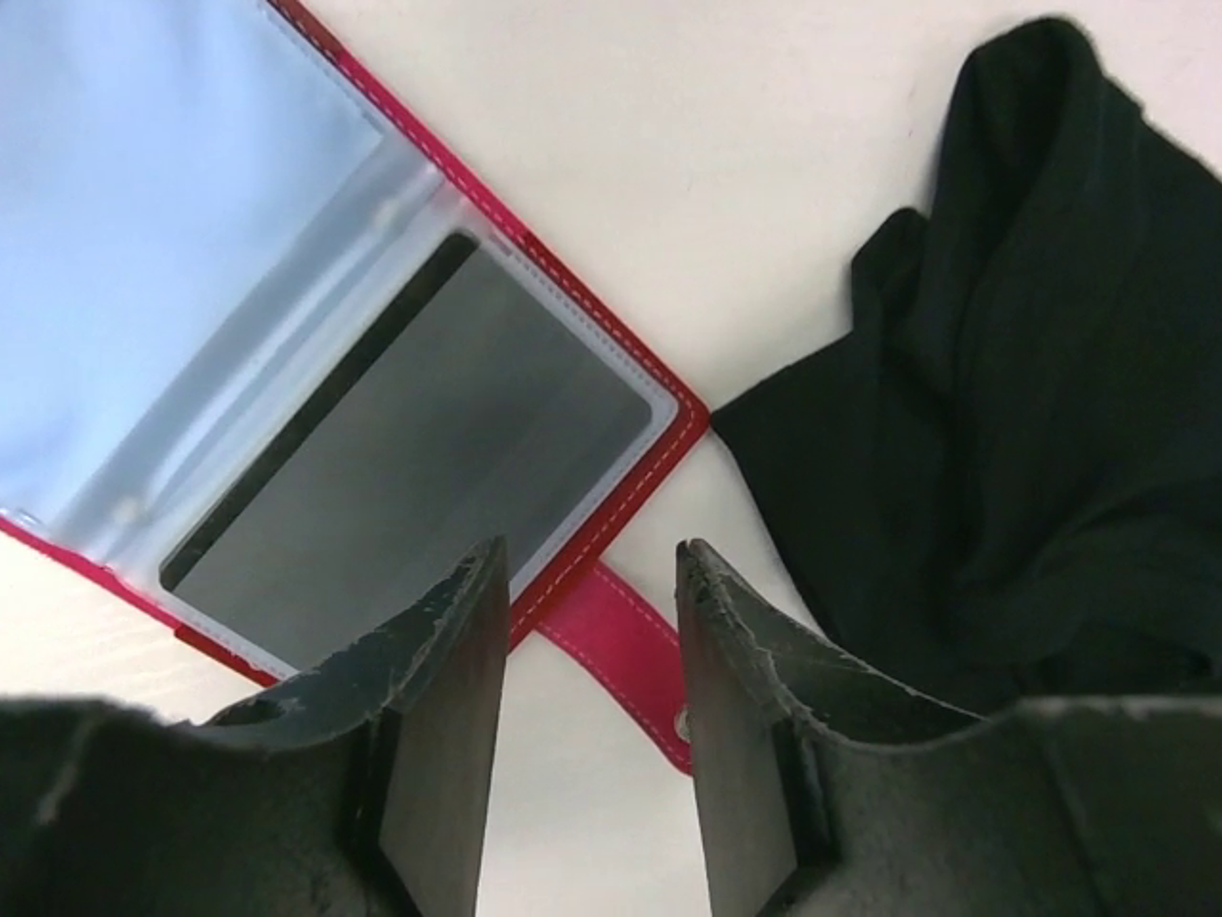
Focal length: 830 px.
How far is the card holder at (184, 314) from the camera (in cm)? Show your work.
Real size ~ 10.0 cm
Edges: (79, 556), (358, 66)
Size in the image = sqrt((358 - 79)**2 + (556 - 66)**2) = 564 px
Distance from the camera = focal length * real size / size in the image = 830 * 10.0 / 564 = 14.7 cm
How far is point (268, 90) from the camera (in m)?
0.134
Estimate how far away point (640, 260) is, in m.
0.170
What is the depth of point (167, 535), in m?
0.148
